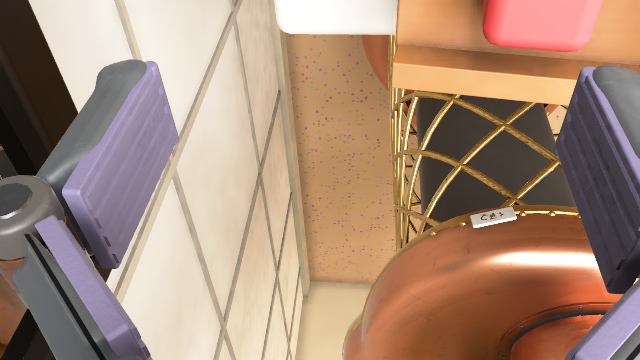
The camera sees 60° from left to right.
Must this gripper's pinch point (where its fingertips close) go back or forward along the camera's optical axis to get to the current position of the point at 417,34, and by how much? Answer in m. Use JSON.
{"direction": "forward", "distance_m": 0.200}

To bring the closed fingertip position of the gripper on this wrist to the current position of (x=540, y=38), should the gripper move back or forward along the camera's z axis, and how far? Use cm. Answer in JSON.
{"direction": "forward", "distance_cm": 12.9}

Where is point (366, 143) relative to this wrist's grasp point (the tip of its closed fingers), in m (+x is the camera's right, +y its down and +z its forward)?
(0.134, -0.095, 1.571)

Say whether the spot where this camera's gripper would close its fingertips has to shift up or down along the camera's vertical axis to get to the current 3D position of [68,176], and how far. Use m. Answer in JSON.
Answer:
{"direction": "down", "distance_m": 0.018}

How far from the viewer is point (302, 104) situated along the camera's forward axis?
1621 millimetres

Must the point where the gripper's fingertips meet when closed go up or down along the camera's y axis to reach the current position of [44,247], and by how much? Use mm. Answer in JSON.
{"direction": "down", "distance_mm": 30}

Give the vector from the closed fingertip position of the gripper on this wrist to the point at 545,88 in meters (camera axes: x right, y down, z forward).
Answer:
(0.118, -0.033, 0.179)

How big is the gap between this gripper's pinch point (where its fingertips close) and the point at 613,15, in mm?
234

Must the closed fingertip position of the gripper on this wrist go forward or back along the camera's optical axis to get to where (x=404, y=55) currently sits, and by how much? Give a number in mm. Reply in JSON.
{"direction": "forward", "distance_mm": 196}

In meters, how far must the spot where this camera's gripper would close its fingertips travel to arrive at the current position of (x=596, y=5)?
0.173

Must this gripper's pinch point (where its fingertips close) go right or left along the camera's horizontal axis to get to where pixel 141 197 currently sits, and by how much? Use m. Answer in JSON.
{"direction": "left", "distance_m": 0.051}

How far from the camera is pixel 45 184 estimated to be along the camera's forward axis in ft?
0.329

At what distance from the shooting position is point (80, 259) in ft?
0.291

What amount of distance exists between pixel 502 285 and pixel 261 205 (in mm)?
825

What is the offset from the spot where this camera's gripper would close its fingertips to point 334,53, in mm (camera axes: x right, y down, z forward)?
(29, -324, 1355)

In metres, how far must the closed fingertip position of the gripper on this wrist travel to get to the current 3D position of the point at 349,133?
1.555

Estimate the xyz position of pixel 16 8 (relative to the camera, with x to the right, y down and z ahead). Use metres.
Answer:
(-0.173, -0.098, 0.313)

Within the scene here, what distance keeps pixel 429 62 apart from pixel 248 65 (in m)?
0.850

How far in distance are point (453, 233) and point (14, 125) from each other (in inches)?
16.53

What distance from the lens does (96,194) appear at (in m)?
0.105
